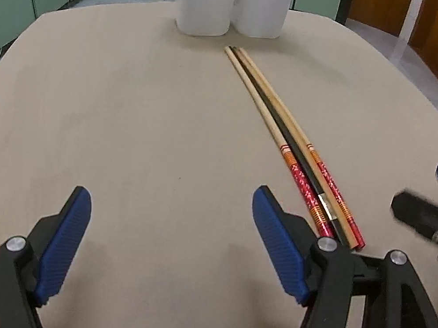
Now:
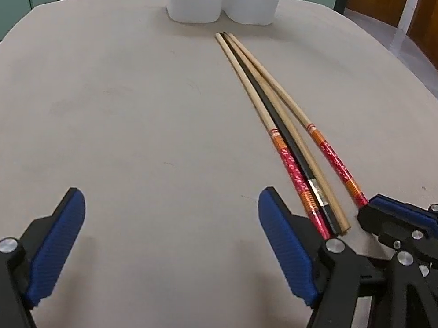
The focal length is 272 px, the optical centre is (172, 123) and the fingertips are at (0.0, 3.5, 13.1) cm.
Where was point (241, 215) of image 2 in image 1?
[244, 225]
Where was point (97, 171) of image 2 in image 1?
[105, 181]
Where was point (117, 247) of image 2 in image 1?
[125, 253]
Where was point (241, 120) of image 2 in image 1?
[252, 135]
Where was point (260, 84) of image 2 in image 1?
[270, 100]
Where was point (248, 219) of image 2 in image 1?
[249, 227]
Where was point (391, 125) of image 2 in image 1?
[392, 138]
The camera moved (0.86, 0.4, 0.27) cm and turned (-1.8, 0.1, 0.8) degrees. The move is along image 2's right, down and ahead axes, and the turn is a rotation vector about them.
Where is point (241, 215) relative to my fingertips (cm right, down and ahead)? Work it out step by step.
Same point in image 1: (244, 225)
Lens distortion: too large to triangulate
Depth by eye ≈ 13.7 cm
Right of the camera ≈ 3.7 cm
Down from the camera ≈ 5.0 cm
From the fingertips = (right, down, depth) - fingertips = (3.7, 5.0, 13.7) - (0.0, 3.5, 13.1) = (3.7, 1.5, 0.6) cm
Between the fingers? maybe
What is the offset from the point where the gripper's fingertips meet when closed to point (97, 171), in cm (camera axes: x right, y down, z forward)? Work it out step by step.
Same point in image 1: (105, 181)
Lens distortion: small
With the camera's turn undone = (105, 181) rotated by (1.8, -0.1, -0.8) degrees = (106, 173)
Shift in x = 106 - 97 = 9 px, too small to triangulate
Depth by eye ≈ 15.7 cm
Right of the camera ≈ -4.5 cm
Down from the camera ≈ 2.9 cm
From the fingertips = (right, down, depth) - fingertips = (-4.5, 2.9, 15.7) - (0.0, 3.5, 13.1) = (-4.5, -0.6, 2.6) cm
Between the fingers? no
